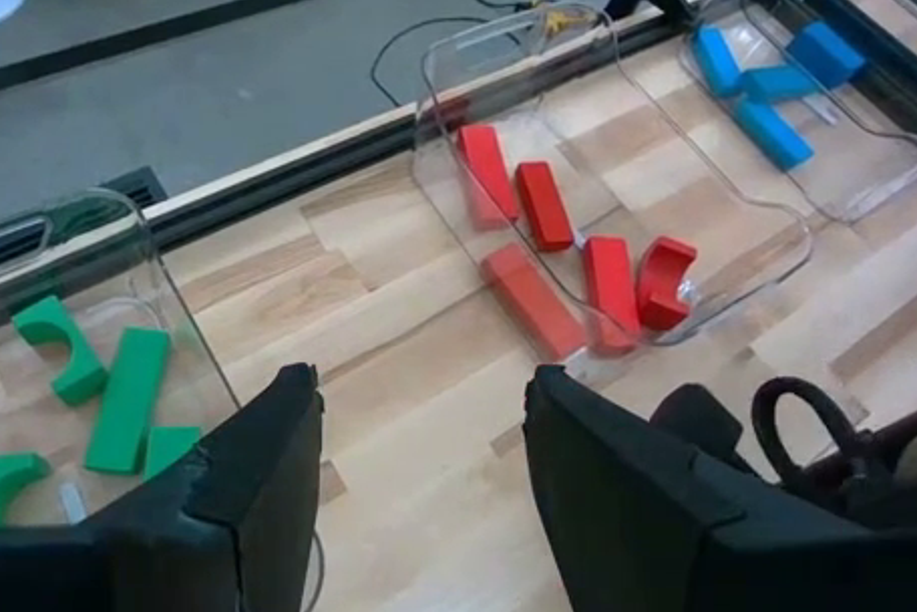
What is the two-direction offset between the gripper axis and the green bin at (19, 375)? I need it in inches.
The gripper should go 9.1in to the left and 5.6in down.
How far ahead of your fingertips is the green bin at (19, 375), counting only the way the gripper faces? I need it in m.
Still 0.270m.
